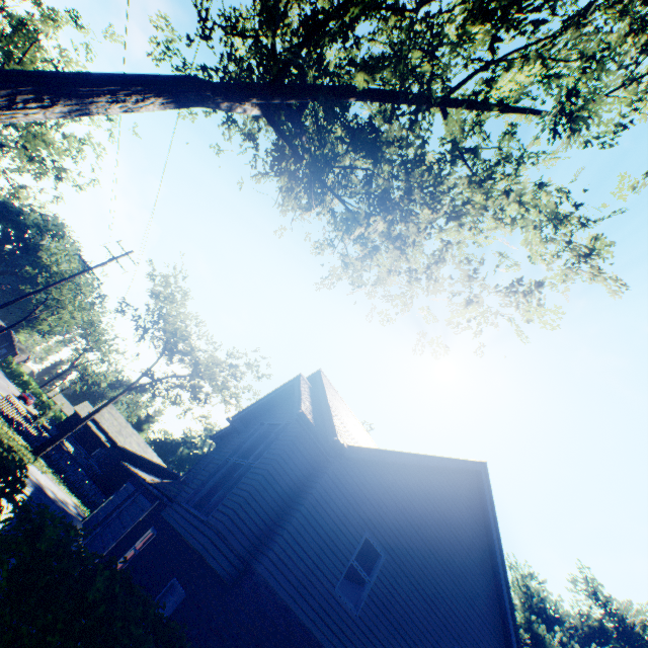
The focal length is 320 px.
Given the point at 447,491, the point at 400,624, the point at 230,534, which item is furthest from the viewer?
the point at 447,491

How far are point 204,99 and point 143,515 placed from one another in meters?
16.2

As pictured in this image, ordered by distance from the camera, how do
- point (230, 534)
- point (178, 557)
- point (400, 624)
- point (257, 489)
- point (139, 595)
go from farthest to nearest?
point (178, 557), point (400, 624), point (257, 489), point (230, 534), point (139, 595)

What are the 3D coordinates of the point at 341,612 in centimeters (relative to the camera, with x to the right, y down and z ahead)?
(44, 719, 809)

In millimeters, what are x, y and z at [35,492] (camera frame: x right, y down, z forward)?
(-14364, 8406, 16156)

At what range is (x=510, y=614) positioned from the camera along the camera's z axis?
1117cm

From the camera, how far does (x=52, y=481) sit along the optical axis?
2206cm

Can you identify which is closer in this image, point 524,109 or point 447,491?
point 524,109

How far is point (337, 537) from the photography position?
853 cm

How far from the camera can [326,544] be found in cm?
830

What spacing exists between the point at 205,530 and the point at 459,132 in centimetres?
994

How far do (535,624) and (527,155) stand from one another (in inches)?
1531

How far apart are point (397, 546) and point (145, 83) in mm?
12176

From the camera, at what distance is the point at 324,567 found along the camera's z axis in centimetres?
811

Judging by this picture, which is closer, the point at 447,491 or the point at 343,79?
the point at 343,79

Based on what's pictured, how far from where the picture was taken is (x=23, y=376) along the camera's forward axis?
74.7 meters

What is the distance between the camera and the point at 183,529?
8391mm

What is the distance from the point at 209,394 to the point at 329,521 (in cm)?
2352

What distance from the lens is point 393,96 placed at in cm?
737

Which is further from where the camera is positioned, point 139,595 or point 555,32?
point 555,32

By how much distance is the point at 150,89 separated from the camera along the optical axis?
4770 millimetres

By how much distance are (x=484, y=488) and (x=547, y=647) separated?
2608 centimetres

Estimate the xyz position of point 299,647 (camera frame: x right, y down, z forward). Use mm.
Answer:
(-559, 7285, 7297)
